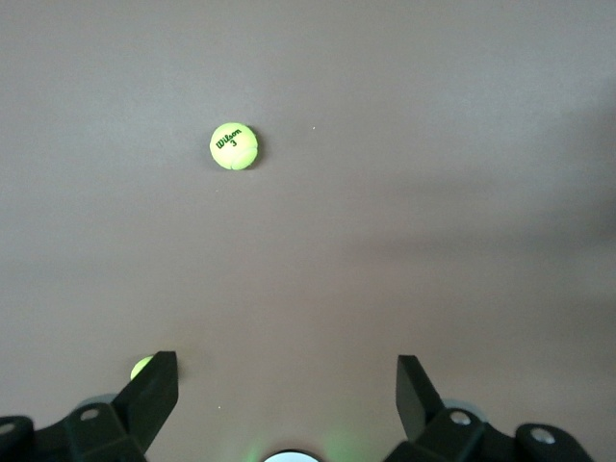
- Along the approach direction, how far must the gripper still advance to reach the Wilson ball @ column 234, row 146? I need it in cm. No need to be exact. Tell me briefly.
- Roughly 37 cm.
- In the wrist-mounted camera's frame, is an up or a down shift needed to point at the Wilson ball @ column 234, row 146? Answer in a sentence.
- The gripper should go up.
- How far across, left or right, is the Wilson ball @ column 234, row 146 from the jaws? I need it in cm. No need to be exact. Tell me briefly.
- Probably 10 cm to the left.
